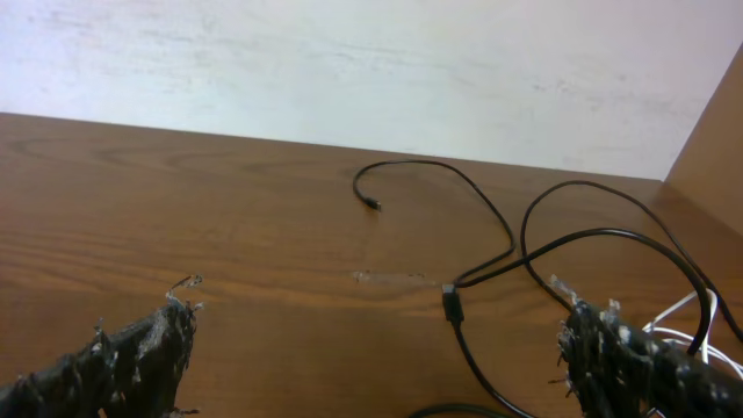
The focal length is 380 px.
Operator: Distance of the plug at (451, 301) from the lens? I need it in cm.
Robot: 34.0 centimeters
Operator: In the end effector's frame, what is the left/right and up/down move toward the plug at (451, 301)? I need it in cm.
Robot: 7.4 centimeters right / 14.7 centimeters down
